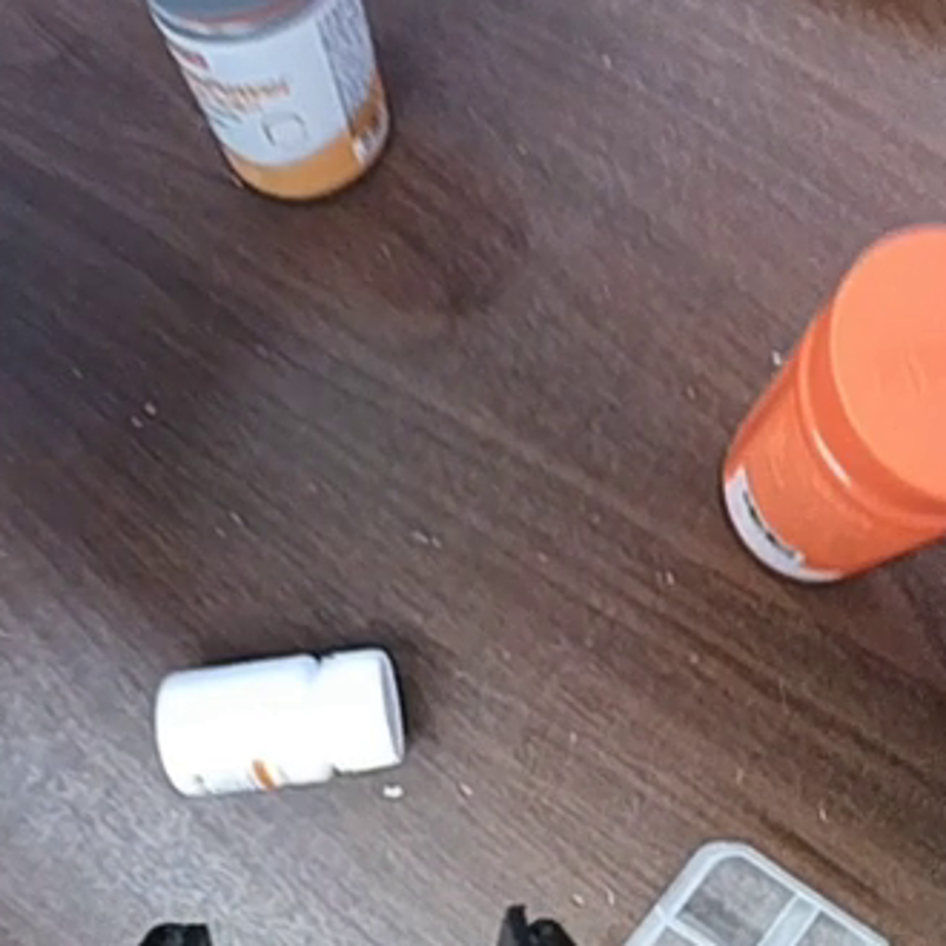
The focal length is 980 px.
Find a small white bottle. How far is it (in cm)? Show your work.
Location: (279, 720)
Endpoints: (271, 657), (285, 785)
Size in pixels = √((285 - 271)² + (785 - 657)²) = 129 px
True size ≈ 3.3 cm
Distance = focal length × true size / size in pixels = 980 × 3.3 / 129 = 25.1 cm
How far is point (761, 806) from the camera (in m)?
0.23
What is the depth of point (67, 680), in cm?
27.4
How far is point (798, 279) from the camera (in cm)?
26.3
